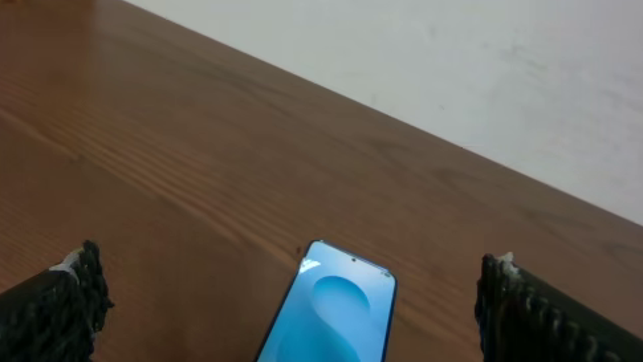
I need to center on the phone. Shift left or right?
Right.
Tool tip moves 0.2 meters along its heading. Still short of the phone afterwards? True or false?
False.
In the tool frame, where vertically is the phone compared with the gripper's line of pointing?
Down 0.170 meters.
